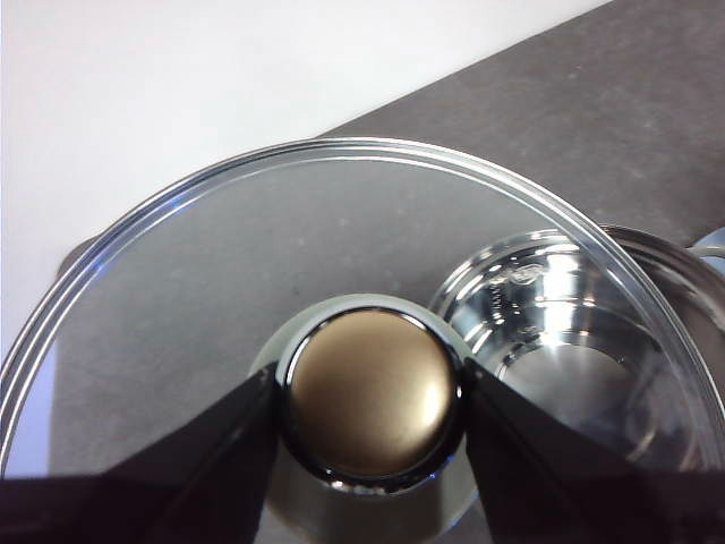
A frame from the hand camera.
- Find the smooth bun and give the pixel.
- This image doesn't seem to have a smooth bun in it.
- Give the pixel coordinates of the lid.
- x=340, y=262
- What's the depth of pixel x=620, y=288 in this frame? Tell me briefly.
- I'd say 0.170 m.
